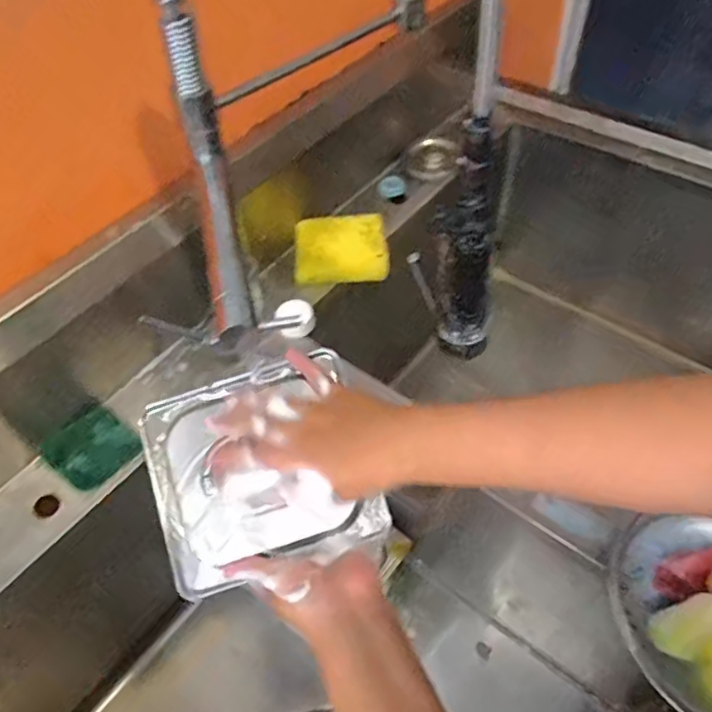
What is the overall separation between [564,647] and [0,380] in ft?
2.222

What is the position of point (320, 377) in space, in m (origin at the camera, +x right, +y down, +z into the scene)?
(-0.028, 0.017, 0.481)

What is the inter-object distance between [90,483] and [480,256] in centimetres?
74.9

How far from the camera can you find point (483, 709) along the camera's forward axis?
0.695 m

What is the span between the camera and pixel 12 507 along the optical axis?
55.9cm

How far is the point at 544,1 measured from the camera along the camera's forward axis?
1243mm

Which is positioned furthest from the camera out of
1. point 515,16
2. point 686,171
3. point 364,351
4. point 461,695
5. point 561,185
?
point 515,16

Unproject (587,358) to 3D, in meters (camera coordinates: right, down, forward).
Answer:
(0.410, 0.005, 1.053)

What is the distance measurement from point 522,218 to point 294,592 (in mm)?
768

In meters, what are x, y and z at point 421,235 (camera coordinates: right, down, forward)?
(0.122, -0.223, 1.100)

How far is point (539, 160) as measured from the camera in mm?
900

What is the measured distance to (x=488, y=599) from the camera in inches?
28.88

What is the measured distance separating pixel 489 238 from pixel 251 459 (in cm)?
71.0

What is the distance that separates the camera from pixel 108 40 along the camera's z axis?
0.510 metres

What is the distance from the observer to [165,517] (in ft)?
1.587

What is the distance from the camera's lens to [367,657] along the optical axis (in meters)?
0.371

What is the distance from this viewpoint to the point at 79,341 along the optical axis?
597mm

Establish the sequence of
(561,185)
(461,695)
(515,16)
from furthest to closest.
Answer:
(515,16) > (561,185) > (461,695)

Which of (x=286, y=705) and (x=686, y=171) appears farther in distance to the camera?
(x=686, y=171)

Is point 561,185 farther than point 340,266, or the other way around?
point 561,185

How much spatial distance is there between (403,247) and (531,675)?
2.355 ft

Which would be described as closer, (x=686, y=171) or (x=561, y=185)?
(x=686, y=171)

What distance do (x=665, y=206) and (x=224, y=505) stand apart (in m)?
0.715
